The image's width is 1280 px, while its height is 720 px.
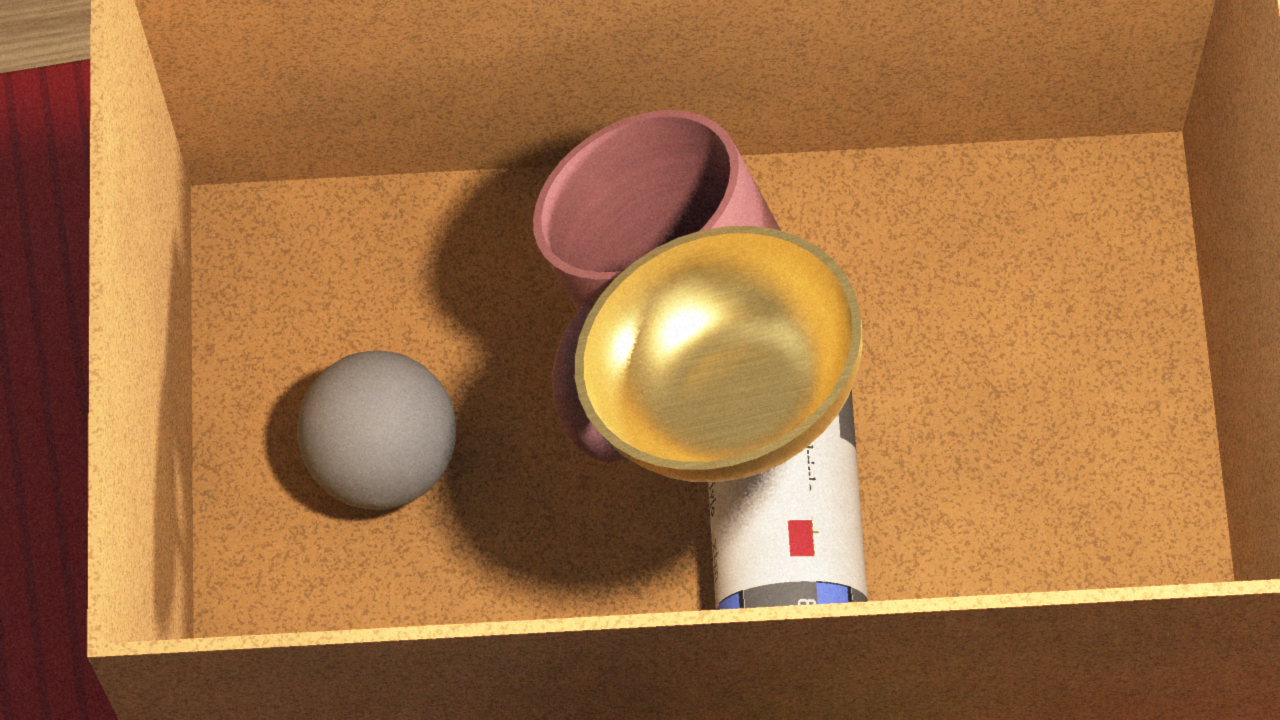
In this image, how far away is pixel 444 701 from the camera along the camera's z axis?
1.192 m

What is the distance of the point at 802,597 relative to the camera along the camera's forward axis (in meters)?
1.310

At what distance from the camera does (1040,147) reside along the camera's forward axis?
4.698 feet

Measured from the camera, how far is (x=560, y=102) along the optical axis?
4.542 ft

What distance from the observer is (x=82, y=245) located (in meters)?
1.428

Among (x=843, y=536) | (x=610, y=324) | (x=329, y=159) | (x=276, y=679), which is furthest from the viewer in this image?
(x=329, y=159)

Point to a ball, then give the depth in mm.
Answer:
[376,430], 1335 mm

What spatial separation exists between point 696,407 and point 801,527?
0.102 meters

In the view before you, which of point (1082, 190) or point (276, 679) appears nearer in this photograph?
point (276, 679)

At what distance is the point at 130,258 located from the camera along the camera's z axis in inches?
49.20

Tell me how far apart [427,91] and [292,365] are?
116mm

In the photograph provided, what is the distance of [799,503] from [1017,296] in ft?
0.460

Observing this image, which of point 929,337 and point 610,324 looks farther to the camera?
point 929,337

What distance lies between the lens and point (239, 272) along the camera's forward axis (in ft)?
4.656

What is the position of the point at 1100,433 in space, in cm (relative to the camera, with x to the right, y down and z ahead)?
(16.7, 2.7, 138.8)

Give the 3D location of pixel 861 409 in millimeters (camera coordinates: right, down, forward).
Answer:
(81, 18, 1393)

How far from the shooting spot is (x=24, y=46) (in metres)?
2.282

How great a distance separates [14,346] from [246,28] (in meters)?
0.173
